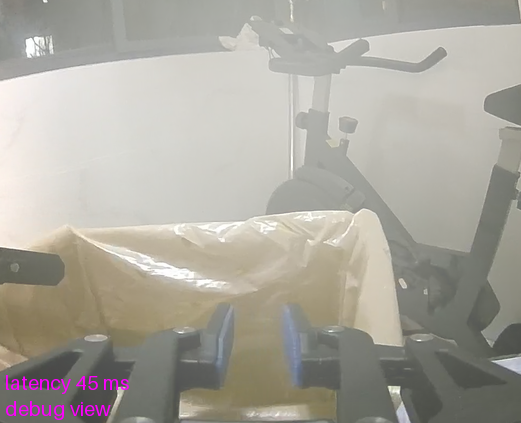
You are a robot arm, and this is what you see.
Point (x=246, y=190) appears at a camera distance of 61.9 inches.
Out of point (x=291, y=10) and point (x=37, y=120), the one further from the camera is point (x=291, y=10).
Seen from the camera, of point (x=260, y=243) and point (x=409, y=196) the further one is point (x=409, y=196).
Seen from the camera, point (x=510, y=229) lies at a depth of 40.4 inches.
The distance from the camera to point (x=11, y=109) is 40.0 inches.
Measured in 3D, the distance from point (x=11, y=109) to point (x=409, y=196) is 52.2 inches.
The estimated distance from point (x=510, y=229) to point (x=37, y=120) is 57.1 inches.
